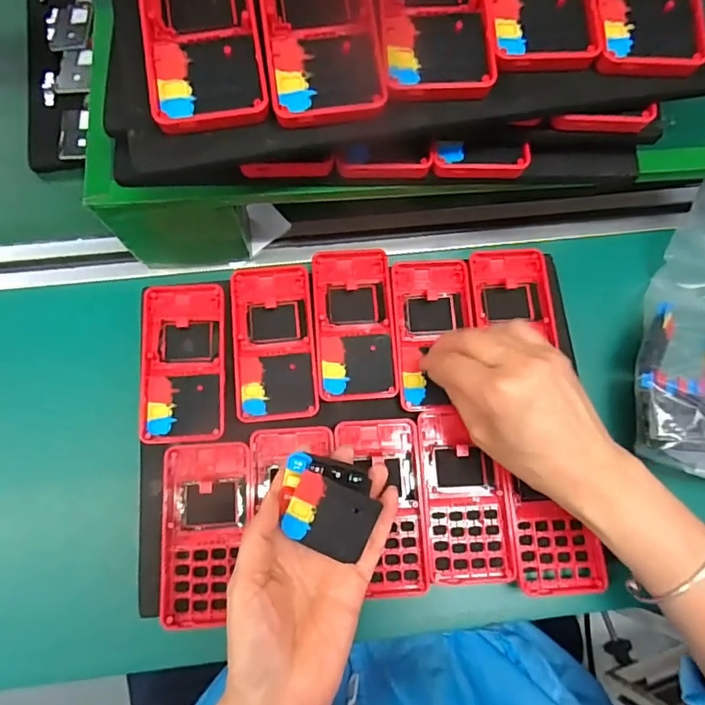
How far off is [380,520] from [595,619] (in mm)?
845

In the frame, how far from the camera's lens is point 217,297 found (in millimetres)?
401

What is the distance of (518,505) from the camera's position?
0.38 m

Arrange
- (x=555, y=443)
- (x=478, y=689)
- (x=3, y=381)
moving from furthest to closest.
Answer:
1. (x=3, y=381)
2. (x=478, y=689)
3. (x=555, y=443)

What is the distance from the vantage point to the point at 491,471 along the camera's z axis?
0.39 meters

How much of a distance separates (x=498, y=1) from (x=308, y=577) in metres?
0.37

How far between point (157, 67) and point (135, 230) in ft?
0.41

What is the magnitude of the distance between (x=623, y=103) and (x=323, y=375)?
0.866 feet

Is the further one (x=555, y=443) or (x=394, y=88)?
(x=555, y=443)

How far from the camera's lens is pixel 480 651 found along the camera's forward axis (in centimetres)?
39.9

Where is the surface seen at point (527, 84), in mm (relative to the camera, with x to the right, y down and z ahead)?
(102, -155, 293)

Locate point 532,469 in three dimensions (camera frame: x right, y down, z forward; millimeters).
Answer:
(110, 72, 310)

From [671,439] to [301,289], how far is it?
11.54 inches

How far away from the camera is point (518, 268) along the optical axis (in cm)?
42.5

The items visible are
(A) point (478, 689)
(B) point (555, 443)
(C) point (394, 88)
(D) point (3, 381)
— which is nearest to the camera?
(C) point (394, 88)

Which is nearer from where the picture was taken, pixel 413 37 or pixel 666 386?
pixel 413 37

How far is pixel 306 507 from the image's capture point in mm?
322

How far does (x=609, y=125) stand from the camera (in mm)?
310

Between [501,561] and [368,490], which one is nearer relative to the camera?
[368,490]

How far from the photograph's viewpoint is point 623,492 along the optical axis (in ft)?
0.99

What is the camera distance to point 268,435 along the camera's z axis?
0.38m

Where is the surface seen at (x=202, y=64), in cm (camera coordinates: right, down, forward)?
(-8.3, -15.9, 27.9)

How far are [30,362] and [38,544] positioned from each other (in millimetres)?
372
